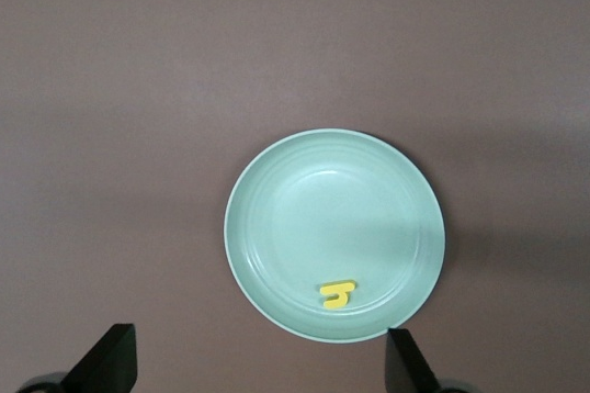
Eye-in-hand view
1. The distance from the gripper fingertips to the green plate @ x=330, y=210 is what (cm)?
25 centimeters
